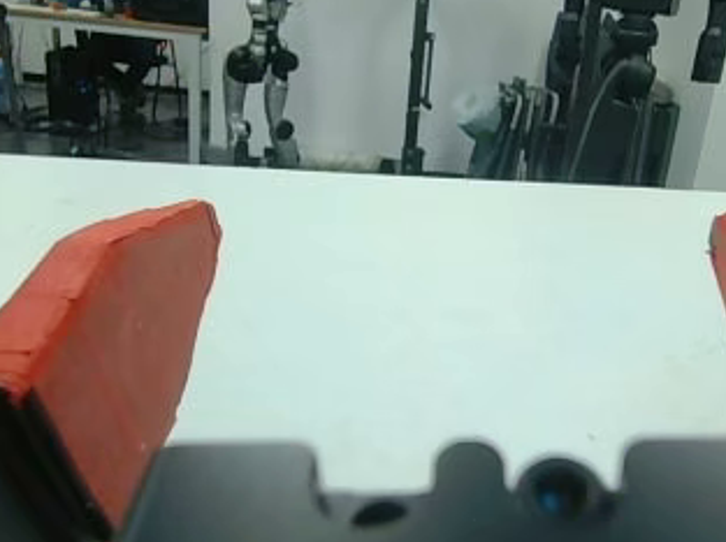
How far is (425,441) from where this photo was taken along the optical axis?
0.849 ft

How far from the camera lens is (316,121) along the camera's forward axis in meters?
2.764

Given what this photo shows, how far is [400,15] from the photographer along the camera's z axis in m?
2.628

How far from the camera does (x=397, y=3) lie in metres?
2.618

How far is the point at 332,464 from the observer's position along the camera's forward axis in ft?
0.798
